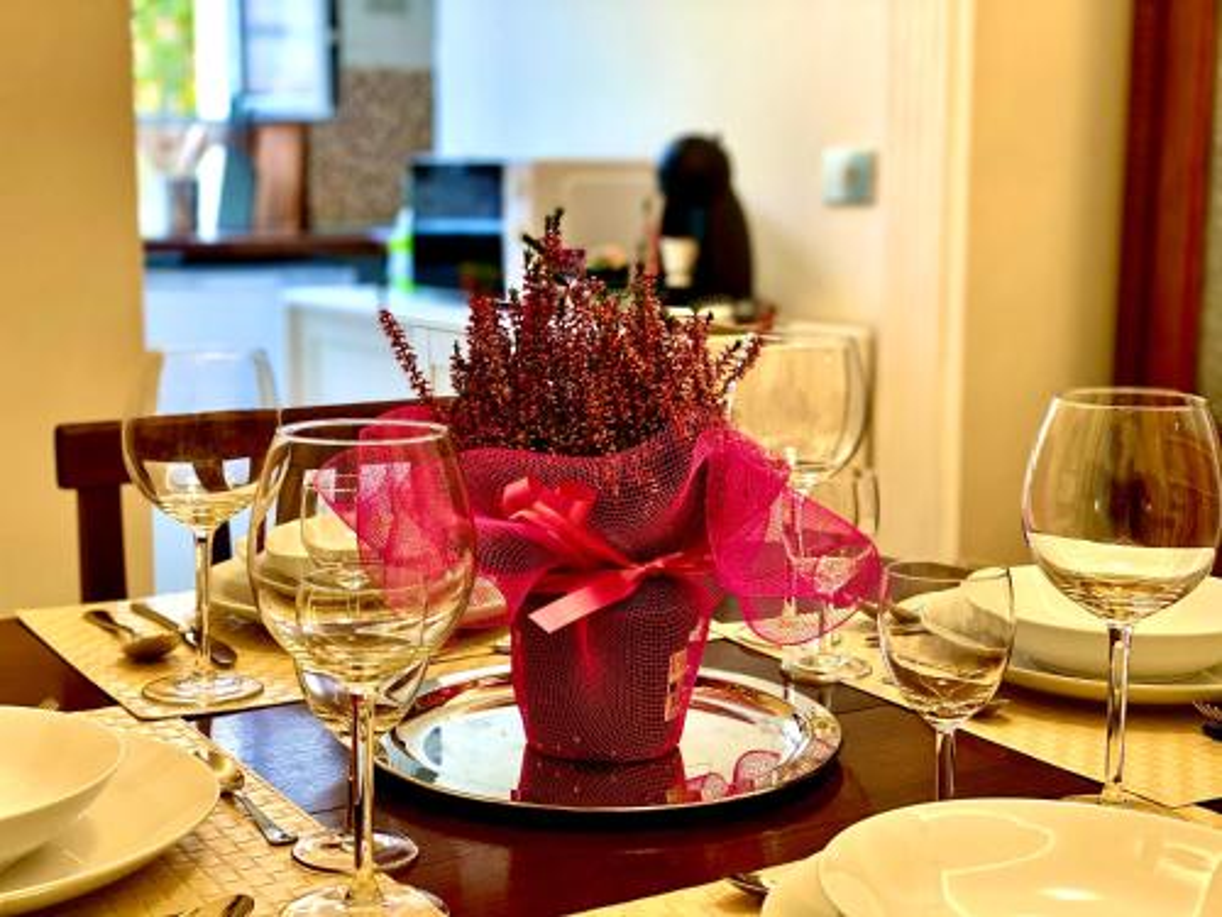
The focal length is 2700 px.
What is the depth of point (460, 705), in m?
1.636
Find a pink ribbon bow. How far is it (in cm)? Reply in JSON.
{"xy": [585, 553], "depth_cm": 148.5}
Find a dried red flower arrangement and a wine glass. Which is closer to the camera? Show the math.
Dried red flower arrangement: pixel (575, 365), depth ≈ 150.4 cm
Wine glass: pixel (331, 693), depth ≈ 136.4 cm
Comparison: 136.4 < 150.4
Answer: wine glass
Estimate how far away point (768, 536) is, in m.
1.498
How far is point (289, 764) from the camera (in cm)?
154.1
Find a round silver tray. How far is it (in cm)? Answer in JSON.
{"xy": [685, 778], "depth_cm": 150.0}
